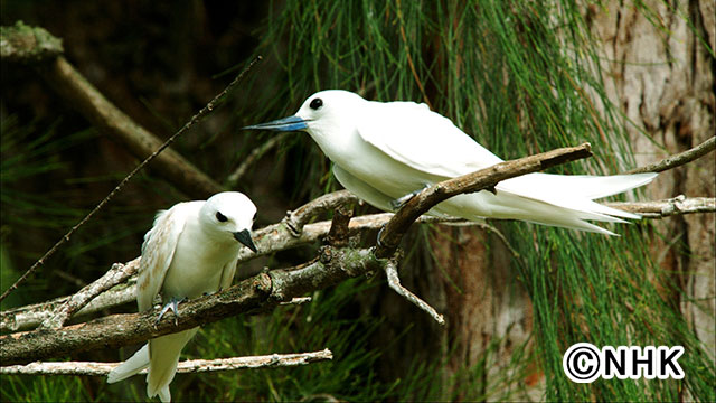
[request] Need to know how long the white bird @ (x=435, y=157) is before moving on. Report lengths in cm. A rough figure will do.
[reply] The true length of the white bird @ (x=435, y=157), not its pixel size, is 29cm.
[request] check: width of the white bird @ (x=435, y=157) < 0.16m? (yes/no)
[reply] Yes.
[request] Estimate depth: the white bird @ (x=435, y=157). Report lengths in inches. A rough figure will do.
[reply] From where the picture was taken, the white bird @ (x=435, y=157) is about 32in away.
